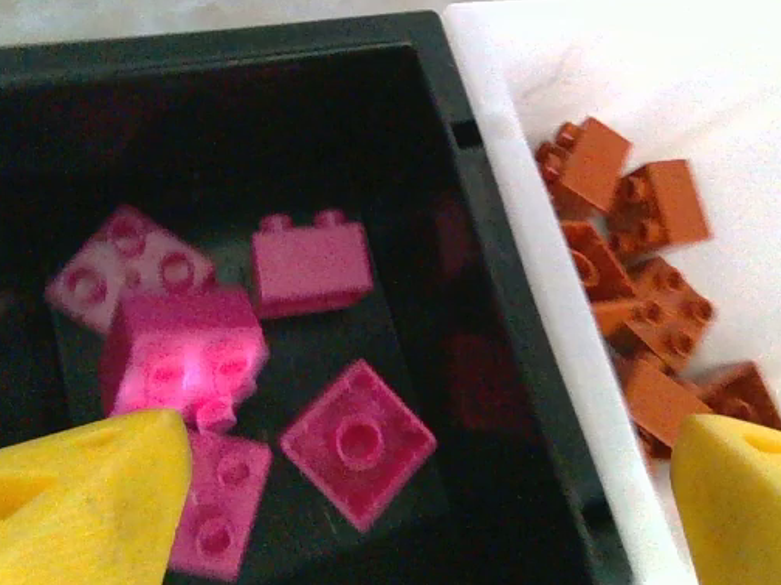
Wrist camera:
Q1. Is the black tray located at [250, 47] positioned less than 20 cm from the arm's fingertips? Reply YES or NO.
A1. YES

